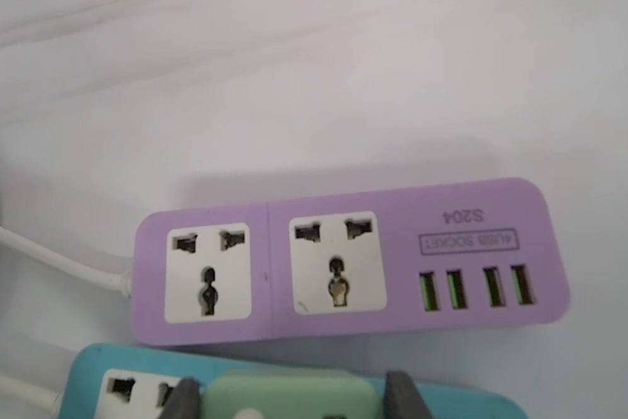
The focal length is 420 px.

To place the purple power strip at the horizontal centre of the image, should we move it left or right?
Left.

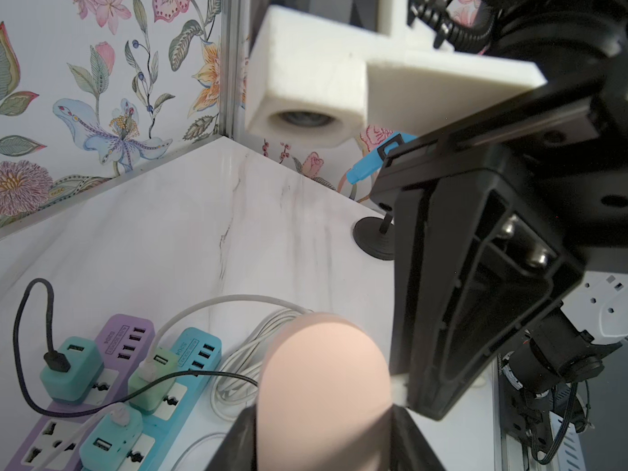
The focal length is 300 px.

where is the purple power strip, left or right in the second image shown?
Left.

